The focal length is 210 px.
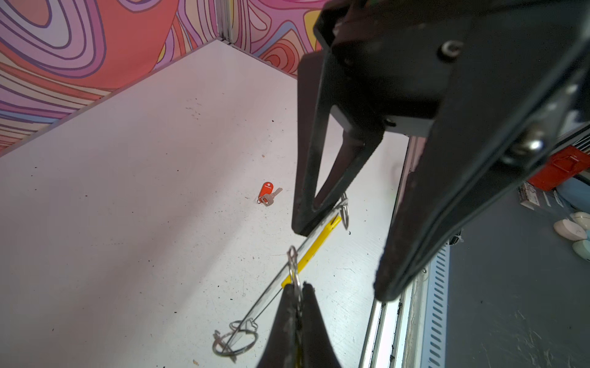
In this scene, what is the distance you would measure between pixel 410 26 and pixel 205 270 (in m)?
0.383

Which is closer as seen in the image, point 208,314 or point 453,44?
point 453,44

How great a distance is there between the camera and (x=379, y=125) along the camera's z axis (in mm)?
127

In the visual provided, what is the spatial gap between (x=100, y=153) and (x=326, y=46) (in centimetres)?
51.7

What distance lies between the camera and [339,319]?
0.342m

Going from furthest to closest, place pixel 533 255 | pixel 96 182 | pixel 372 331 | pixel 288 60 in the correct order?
pixel 288 60 > pixel 533 255 > pixel 96 182 > pixel 372 331

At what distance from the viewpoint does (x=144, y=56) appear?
0.561 metres

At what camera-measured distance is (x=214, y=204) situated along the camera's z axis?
405mm

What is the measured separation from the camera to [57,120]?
456mm

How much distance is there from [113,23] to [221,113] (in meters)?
0.290

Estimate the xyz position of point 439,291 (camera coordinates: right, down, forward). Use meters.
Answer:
(0.272, 0.198, 0.395)

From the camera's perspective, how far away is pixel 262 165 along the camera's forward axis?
0.474 metres

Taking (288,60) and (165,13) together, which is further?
(288,60)

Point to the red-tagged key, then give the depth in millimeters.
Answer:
(265, 190), 439 millimeters

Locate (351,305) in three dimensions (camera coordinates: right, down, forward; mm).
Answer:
(95, 203, 357)

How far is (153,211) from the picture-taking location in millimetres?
377

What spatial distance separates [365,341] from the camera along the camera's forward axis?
1.093ft

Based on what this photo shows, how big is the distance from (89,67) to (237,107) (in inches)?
12.89
